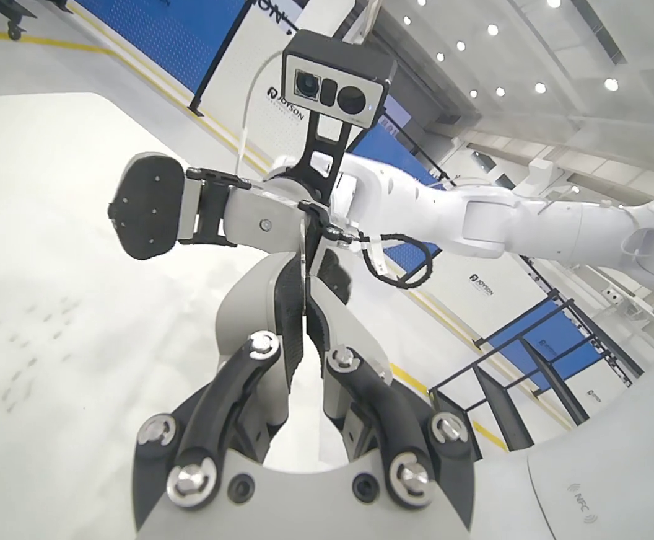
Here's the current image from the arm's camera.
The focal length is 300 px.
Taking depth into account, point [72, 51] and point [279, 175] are three hundred eight centimetres apart.
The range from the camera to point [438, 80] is six hundred six centimetres.
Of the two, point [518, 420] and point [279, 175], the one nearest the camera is point [279, 175].
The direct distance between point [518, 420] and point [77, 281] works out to two hundred thirty centimetres.
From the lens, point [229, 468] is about six centimetres away.
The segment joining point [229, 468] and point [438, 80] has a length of seven hundred forty-seven centimetres.
